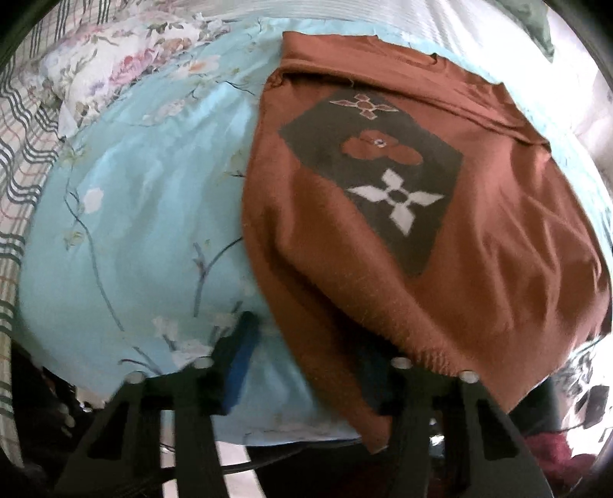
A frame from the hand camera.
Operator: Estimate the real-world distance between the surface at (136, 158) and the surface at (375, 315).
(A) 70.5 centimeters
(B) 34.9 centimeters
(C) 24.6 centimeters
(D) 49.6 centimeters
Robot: C
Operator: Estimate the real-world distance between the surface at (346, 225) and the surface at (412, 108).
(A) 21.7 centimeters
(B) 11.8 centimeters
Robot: A
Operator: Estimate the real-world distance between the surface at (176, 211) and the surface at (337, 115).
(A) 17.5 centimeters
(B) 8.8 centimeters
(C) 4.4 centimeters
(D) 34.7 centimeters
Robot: A
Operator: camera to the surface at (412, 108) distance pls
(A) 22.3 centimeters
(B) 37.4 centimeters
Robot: A
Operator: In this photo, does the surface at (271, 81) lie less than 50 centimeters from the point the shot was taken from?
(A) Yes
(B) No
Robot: A
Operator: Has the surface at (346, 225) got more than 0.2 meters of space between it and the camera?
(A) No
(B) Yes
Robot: A
